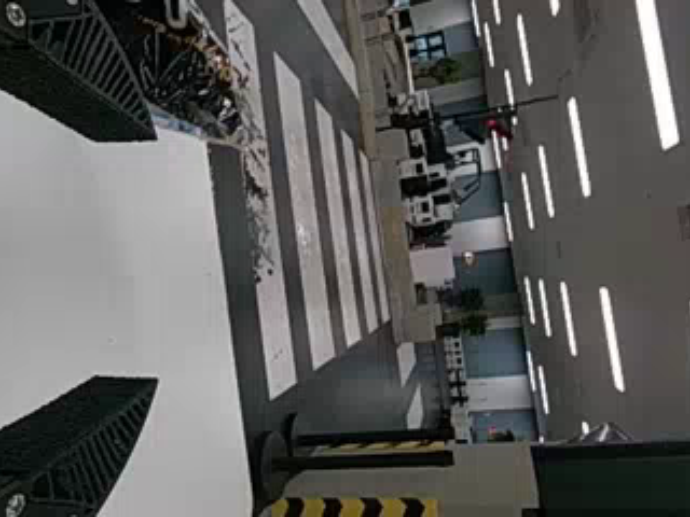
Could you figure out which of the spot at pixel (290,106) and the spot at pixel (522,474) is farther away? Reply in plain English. I'd go with the spot at pixel (290,106).
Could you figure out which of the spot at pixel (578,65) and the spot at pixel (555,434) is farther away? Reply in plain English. I'd go with the spot at pixel (555,434).
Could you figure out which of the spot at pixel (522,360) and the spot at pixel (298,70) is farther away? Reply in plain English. I'd go with the spot at pixel (522,360).
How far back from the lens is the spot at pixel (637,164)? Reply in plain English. Maybe 4.34 m.
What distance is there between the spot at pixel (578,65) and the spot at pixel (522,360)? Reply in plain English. roughly 9.92 m
